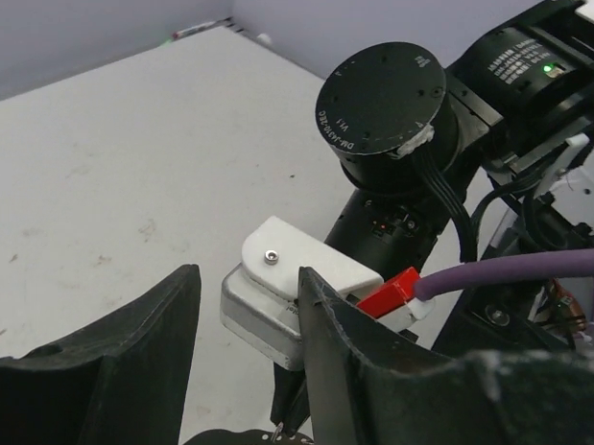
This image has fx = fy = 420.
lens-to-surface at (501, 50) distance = 0.229m.
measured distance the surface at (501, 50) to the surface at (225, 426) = 0.365m.
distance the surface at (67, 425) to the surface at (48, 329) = 0.418m.
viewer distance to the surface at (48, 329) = 0.399m.
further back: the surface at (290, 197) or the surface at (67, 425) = The surface at (290, 197).
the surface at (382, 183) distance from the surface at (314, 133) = 0.546m.
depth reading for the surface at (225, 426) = 0.381m.
